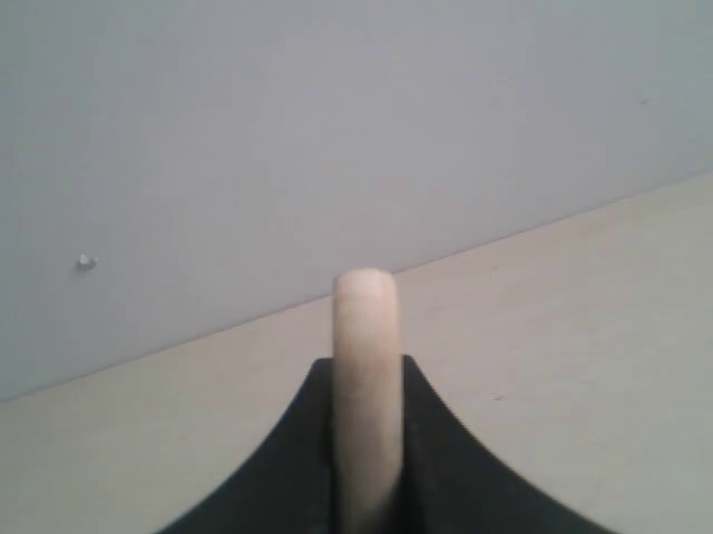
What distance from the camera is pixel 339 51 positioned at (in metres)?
0.452

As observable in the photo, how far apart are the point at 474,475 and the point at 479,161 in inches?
17.04

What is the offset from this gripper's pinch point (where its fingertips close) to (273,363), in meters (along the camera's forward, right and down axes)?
(0.376, -0.075, 0.073)

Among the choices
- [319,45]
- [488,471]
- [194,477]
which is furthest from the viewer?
[319,45]

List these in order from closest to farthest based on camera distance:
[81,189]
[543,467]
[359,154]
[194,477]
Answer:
[543,467] < [194,477] < [359,154] < [81,189]

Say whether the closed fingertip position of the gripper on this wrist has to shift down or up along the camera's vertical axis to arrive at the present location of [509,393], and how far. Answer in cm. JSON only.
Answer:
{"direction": "down", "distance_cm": 6.0}

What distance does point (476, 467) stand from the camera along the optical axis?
0.079m

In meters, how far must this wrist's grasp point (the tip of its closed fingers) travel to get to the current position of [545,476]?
0.213

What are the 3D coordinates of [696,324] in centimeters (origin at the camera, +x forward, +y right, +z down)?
(33.5, 20.7, 4.8)

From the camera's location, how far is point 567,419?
1.025 ft

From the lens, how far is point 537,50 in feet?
1.439

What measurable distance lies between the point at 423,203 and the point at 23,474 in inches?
17.50

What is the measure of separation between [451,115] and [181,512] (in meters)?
0.368

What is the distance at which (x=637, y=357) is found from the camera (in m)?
0.331

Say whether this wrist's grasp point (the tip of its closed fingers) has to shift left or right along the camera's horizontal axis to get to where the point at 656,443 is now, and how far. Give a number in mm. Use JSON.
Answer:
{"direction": "right", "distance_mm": 150}

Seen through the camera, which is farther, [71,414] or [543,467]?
[71,414]

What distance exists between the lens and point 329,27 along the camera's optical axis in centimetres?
44.3

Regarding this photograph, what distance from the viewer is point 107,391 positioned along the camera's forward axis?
0.584 meters

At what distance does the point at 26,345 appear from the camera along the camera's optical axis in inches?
24.82

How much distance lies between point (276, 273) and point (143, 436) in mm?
190

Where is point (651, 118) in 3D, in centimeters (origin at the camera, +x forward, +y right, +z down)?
(45.7, 24.4, -10.5)

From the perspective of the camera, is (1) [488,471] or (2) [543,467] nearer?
(1) [488,471]

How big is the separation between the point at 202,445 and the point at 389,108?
1.034 feet

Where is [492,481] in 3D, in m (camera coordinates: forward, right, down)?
(0.074, 0.019, 0.032)

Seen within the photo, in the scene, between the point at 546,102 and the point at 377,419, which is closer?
the point at 377,419

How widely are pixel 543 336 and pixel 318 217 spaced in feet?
0.776

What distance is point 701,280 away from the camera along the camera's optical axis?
366 mm
